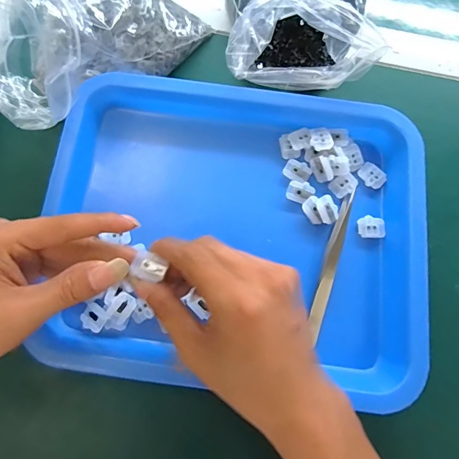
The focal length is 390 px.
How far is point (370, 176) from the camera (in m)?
0.322
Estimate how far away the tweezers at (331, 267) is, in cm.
30.1
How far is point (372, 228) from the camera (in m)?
0.311
